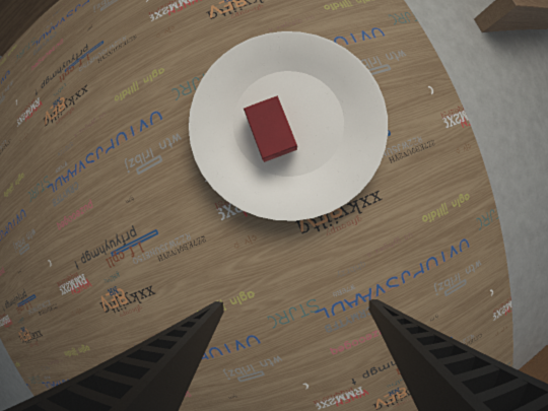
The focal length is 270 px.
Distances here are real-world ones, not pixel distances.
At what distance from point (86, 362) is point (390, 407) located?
504mm

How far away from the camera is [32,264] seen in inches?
13.03

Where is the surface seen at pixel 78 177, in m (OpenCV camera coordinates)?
(-0.279, -0.043, 0.319)

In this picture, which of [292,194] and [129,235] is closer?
[292,194]

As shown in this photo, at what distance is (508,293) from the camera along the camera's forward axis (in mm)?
297

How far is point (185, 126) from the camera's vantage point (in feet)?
1.015

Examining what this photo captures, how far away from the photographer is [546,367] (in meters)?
0.863

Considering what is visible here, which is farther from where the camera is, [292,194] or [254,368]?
[254,368]

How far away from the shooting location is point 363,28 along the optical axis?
29.4 centimetres

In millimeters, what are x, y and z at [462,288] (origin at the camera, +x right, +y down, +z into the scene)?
(259, 114, 301)

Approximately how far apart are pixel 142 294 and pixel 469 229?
0.446 metres

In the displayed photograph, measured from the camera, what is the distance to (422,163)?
298 millimetres

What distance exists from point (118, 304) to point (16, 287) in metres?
0.270

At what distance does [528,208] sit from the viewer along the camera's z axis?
99.7cm

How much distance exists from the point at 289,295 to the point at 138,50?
387mm

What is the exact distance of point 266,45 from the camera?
11.19 inches
